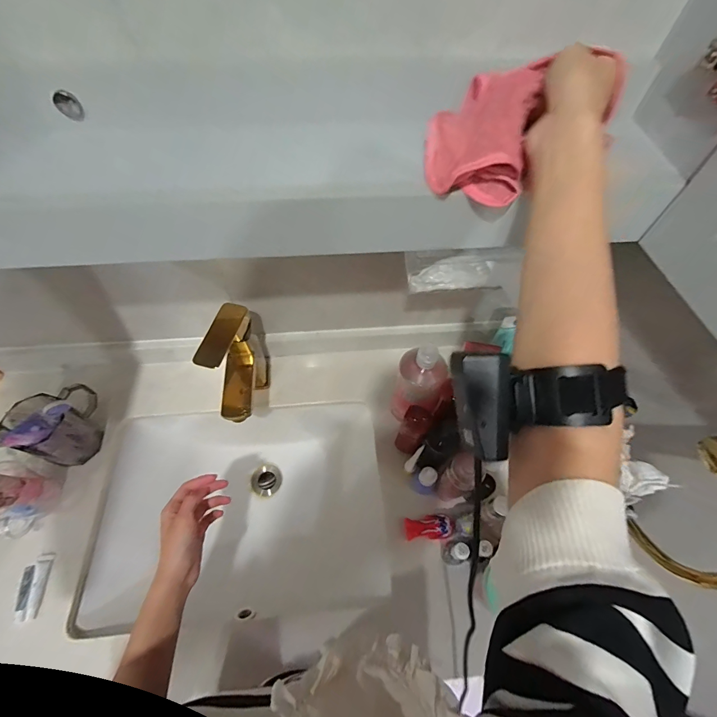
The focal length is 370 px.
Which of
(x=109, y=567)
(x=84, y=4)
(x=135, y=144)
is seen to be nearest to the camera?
(x=84, y=4)

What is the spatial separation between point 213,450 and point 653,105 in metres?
0.788

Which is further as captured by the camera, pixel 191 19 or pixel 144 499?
pixel 144 499

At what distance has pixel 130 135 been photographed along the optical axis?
1.089 feet

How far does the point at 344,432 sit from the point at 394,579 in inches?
10.71

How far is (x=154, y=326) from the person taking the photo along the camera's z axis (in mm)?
601

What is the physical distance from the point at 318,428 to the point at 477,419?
550mm

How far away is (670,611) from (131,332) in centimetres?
68.8

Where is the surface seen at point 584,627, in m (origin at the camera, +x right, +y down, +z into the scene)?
(0.098, 0.117, 0.160)

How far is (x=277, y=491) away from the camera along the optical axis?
2.342 ft

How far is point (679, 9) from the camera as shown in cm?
31.0

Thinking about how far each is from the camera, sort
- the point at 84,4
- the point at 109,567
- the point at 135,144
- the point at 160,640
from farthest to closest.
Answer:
the point at 109,567 → the point at 160,640 → the point at 135,144 → the point at 84,4

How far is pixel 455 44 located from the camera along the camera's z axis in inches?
12.32

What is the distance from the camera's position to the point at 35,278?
0.609 m

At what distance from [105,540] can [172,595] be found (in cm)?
29.1

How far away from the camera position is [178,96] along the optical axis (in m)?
0.323

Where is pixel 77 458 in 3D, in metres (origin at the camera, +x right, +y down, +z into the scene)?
(-0.441, 0.157, 0.575)

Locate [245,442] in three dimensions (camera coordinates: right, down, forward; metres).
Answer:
(-0.230, 0.171, 0.745)

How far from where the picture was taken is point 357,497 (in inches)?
24.83

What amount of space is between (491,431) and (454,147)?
0.224 m

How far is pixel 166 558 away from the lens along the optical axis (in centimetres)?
40.2

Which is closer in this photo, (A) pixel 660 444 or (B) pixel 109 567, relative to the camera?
(A) pixel 660 444

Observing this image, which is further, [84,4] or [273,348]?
[273,348]
